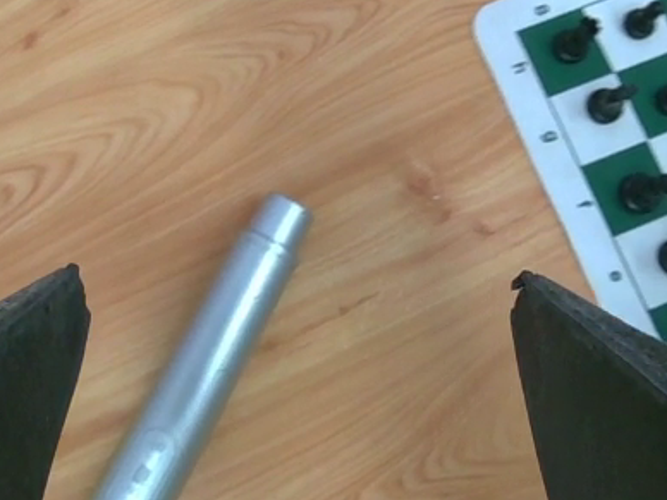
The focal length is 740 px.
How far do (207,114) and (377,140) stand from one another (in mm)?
84

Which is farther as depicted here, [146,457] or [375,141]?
[375,141]

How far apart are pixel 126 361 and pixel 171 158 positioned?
98 mm

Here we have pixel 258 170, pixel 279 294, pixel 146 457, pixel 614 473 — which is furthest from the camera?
pixel 258 170

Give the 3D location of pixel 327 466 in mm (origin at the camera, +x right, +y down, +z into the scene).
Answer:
(-3, 97, 342)

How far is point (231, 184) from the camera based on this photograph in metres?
0.35

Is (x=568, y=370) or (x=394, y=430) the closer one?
(x=568, y=370)

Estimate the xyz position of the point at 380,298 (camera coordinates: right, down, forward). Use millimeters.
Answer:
(22, 22, 351)

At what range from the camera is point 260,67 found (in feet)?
1.19

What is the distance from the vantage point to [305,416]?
34.4 cm

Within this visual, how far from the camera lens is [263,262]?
0.32 m

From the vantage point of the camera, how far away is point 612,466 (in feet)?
0.35

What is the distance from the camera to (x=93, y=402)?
0.34 meters

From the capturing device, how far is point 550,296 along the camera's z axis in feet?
0.43

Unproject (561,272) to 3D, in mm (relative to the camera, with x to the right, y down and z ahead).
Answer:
(107, 10, 356)

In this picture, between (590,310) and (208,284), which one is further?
(208,284)

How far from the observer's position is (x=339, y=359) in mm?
348

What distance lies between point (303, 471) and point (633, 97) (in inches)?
9.42

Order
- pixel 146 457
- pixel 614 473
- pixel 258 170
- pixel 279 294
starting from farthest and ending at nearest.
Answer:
pixel 258 170 > pixel 279 294 > pixel 146 457 > pixel 614 473

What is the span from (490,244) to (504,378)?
0.06m

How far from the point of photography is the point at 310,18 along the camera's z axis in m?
0.37

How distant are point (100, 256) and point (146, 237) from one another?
24 millimetres

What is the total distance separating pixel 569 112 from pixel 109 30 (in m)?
0.23
